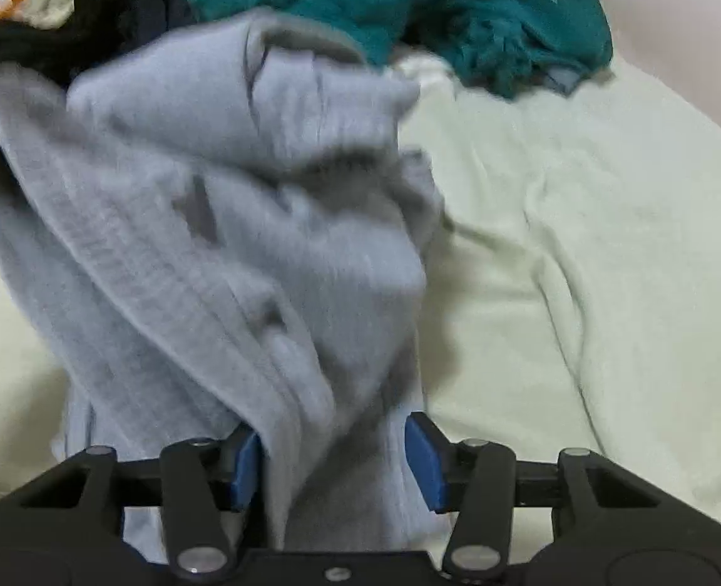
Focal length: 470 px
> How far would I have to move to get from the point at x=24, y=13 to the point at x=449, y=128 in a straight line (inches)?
The distance separating the point at x=24, y=13 and the point at x=449, y=128 is roughly 57.9 inches.
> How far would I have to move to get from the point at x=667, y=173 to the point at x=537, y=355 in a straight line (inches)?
The distance separating the point at x=667, y=173 and the point at x=537, y=355 is roughly 13.5 inches.
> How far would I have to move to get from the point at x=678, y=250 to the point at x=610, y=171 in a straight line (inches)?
The distance separating the point at x=678, y=250 and the point at x=610, y=171 is roughly 4.8 inches.
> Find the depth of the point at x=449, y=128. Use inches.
The distance between the lens and the point at x=449, y=128 is 19.4 inches.
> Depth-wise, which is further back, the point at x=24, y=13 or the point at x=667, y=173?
As for the point at x=24, y=13 and the point at x=667, y=173, the farther away is the point at x=24, y=13.
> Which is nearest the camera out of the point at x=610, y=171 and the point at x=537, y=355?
Between the point at x=610, y=171 and the point at x=537, y=355, the one more in the foreground is the point at x=537, y=355.
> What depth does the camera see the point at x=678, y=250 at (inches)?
The point at x=678, y=250 has a depth from the camera of 15.3 inches.
